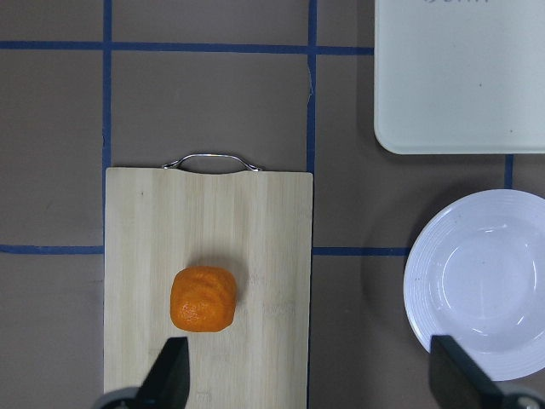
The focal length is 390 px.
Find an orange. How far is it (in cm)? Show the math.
Pixel: (204, 299)
Opposite edges: (169, 299), (237, 299)
Size in pixels = 237 − 169 = 68 px
Real size ≈ 7.0 cm
Depth = focal length × real size / size in pixels = 390 × 7.0 / 68 = 40.1 cm
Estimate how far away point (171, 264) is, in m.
0.47
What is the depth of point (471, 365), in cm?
12.3
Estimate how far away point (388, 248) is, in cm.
48.0
